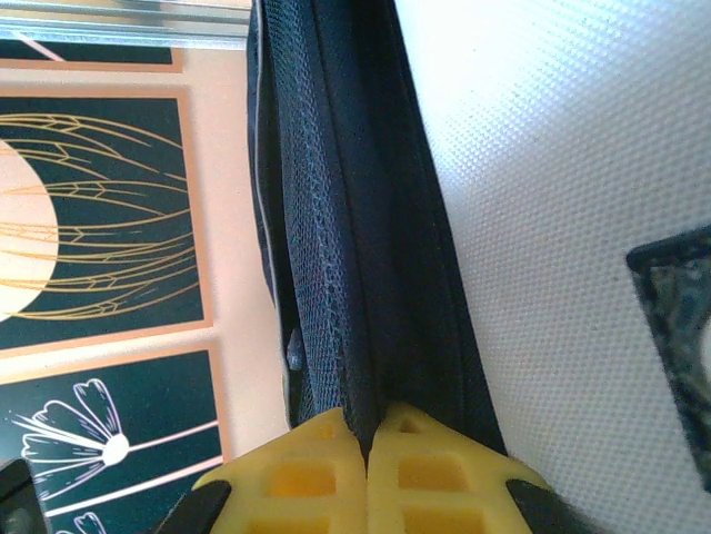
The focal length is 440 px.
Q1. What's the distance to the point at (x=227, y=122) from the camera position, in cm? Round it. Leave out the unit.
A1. 61

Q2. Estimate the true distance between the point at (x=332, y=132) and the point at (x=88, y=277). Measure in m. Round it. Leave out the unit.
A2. 0.59

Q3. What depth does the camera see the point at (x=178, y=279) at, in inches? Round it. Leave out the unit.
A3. 24

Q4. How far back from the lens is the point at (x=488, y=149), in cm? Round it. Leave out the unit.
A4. 6

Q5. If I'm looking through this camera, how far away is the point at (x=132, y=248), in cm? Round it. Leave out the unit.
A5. 58

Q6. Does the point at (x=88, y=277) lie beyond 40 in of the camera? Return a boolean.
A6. False

